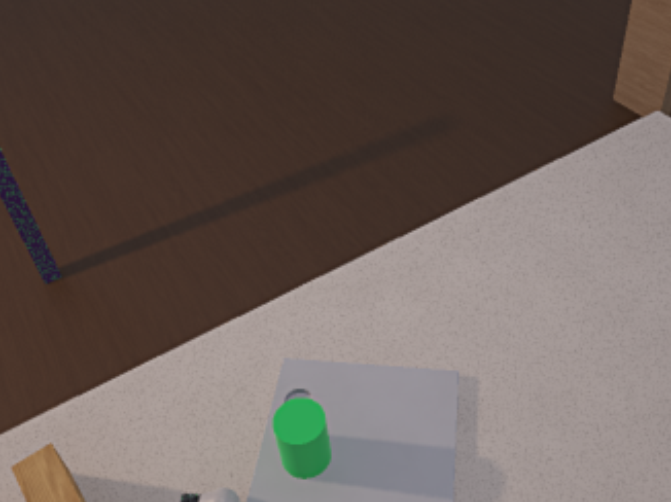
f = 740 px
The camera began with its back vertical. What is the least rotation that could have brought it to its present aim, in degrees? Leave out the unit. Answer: 45
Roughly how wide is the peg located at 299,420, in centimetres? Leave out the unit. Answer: 4.4
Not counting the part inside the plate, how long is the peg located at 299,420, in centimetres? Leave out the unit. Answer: 5.5
